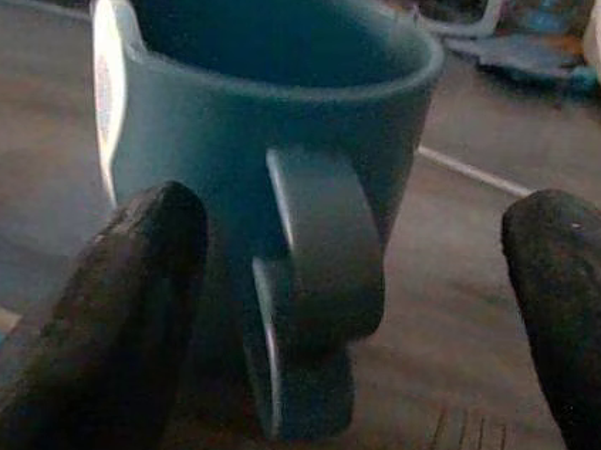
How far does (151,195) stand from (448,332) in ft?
0.376

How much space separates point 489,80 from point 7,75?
0.286 m

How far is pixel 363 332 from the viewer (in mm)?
94

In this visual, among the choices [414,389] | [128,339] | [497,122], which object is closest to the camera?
[128,339]

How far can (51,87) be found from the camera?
0.284 m

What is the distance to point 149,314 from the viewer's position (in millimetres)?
69

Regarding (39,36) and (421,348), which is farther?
(39,36)

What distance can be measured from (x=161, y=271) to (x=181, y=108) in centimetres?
4.2

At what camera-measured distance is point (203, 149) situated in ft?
0.353

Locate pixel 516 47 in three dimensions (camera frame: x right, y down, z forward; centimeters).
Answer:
(16.1, -13.2, 41.5)

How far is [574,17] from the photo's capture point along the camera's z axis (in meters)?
0.478

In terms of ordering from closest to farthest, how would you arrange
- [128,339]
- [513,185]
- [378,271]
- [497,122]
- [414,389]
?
[128,339] < [378,271] < [414,389] < [513,185] < [497,122]

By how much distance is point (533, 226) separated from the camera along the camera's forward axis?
0.090 metres

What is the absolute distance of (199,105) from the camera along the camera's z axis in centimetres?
10.2

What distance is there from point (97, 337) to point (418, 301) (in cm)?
13.9

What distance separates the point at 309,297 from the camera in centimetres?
8.8

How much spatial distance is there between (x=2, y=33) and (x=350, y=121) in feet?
1.016

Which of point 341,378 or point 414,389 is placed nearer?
point 341,378

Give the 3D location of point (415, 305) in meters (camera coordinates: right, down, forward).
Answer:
(0.037, 0.025, 0.184)

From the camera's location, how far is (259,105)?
99 mm

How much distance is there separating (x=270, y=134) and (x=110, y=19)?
2.01 inches

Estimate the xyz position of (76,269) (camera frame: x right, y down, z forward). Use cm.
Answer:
(-2.7, 0.5, 7.1)

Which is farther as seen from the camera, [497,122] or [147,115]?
[497,122]
